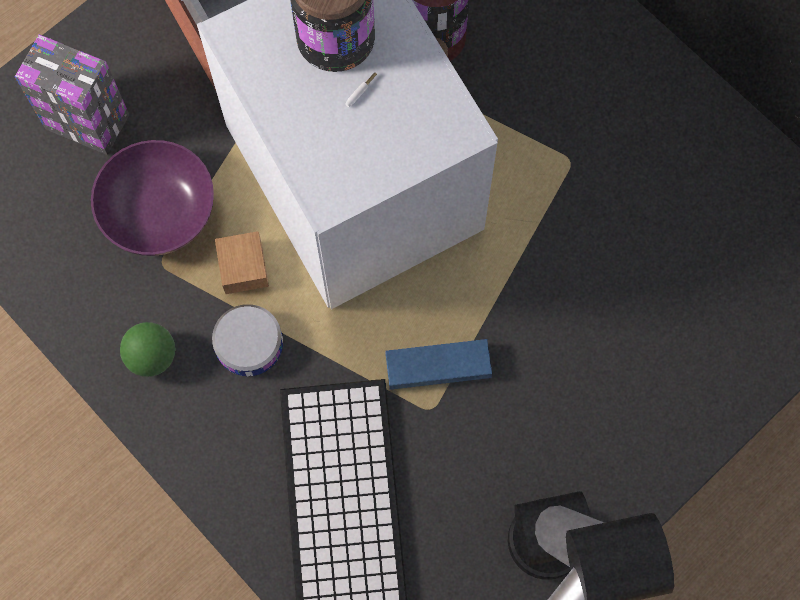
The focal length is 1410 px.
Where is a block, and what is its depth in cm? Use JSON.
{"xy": [438, 364], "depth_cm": 173.1}
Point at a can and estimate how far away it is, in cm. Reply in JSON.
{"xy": [247, 340], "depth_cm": 172.9}
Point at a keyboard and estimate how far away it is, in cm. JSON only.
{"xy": [342, 492], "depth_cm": 169.3}
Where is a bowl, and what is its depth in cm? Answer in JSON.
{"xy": [152, 197], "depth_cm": 181.9}
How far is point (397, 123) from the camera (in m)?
1.554
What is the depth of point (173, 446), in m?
1.726
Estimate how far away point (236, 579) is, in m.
2.350
